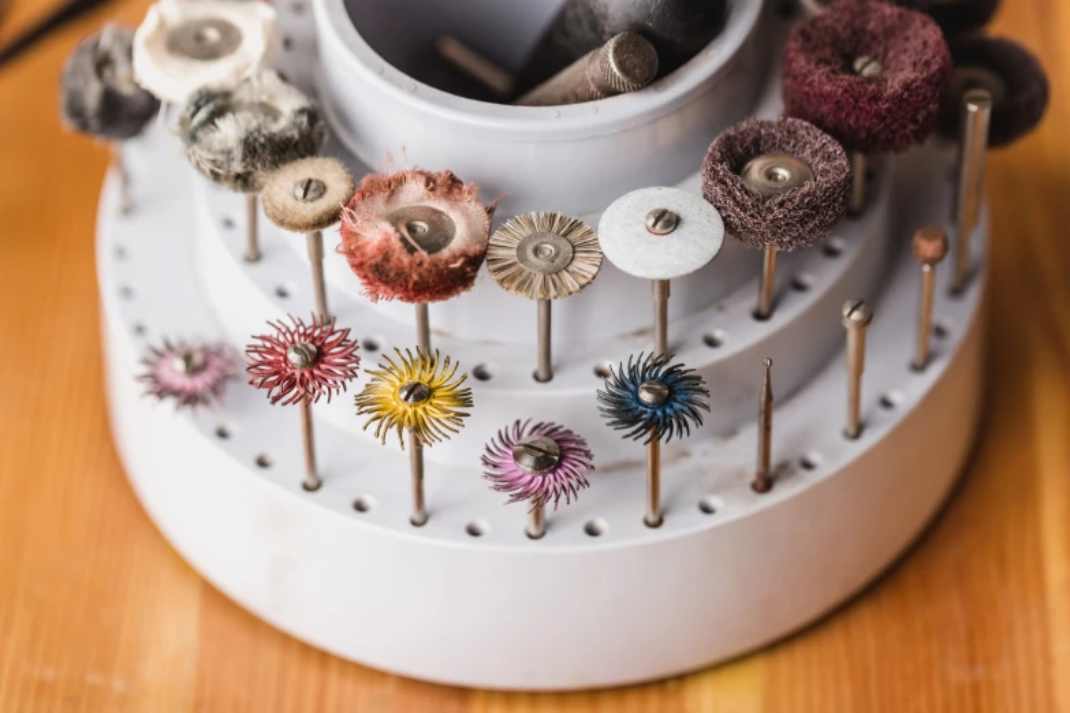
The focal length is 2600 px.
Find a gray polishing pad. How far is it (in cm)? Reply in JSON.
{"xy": [250, 130], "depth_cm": 44.1}
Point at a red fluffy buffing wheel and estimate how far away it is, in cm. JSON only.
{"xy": [416, 235], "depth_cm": 42.1}
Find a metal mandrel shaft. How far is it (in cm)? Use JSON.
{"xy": [970, 176], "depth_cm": 47.6}
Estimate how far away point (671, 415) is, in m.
0.427
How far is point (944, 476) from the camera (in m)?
0.480
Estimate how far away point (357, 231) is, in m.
0.420
